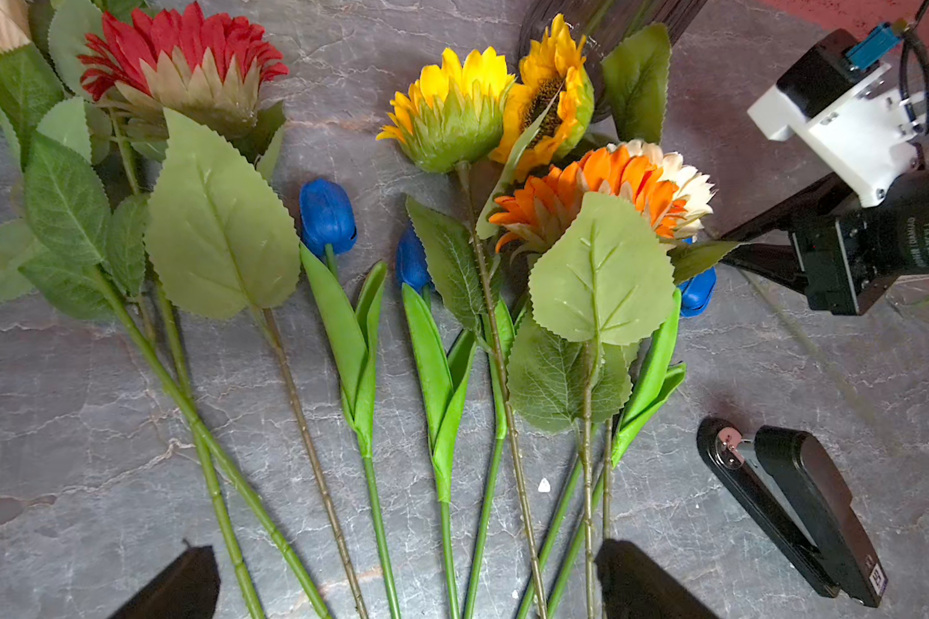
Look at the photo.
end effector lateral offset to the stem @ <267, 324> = 8.2 cm left
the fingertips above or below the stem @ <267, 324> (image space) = below
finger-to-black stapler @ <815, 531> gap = 33.9 cm
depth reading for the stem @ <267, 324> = 23.4 cm
